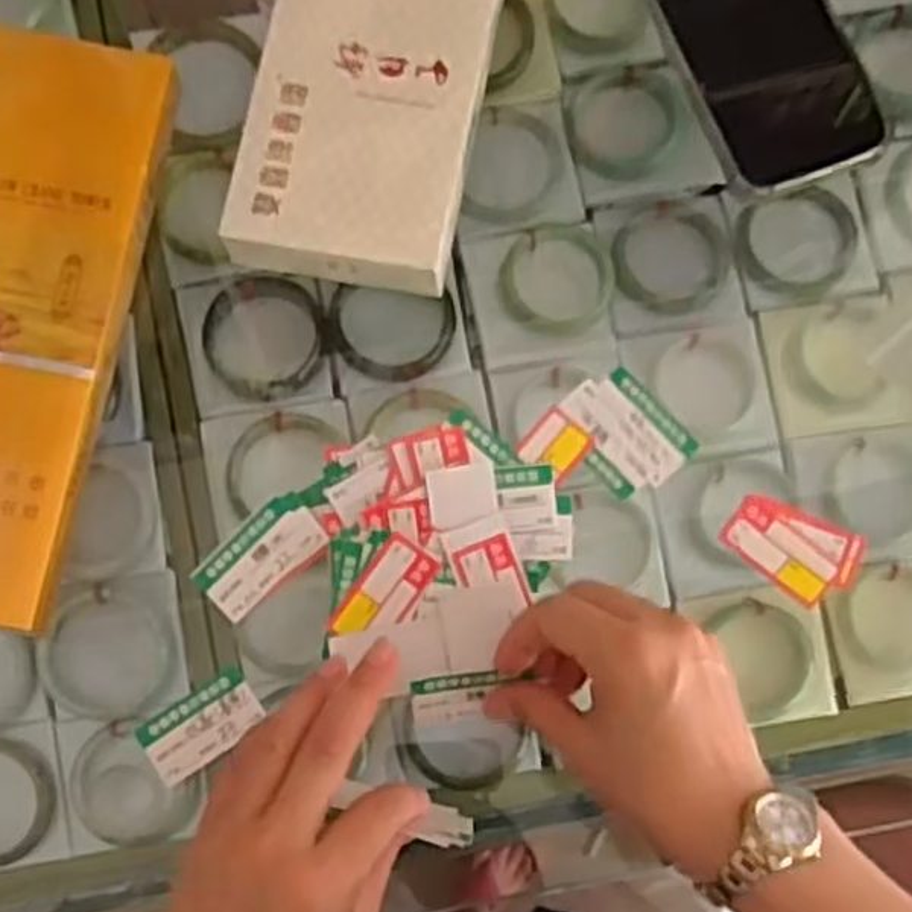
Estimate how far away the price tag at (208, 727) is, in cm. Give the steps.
Opposite edges: (149, 762), (256, 694)
Actual size ~ 5.7 cm
Apparent size = sqrt((256 - 149)**2 + (762 - 694)**2) = 127 px
Focal length ~ 1070 px
Distance from the camera = focal length * actual size / apparent size = 1070 * 5.7 / 127 = 48.0 cm
